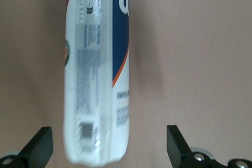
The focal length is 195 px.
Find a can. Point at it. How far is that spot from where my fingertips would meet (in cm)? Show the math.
Where the fingertips would meet: pixel (109, 129), depth ~ 16.4 cm
Can: pixel (96, 63), depth ~ 16.6 cm
Forward = object depth - fingertip depth = 16.6 - 16.4 = 0.2 cm
Right of the fingertips ~ -1.1 cm
Down from the fingertips ~ -5.5 cm
Total distance = sqrt(forward**2 + right**2 + down**2) = sqrt(0.2**2 + (-1.1)**2 + (-5.5)**2) = 5.6 cm
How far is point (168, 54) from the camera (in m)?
0.267
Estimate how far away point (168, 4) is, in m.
0.272
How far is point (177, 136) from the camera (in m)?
0.129
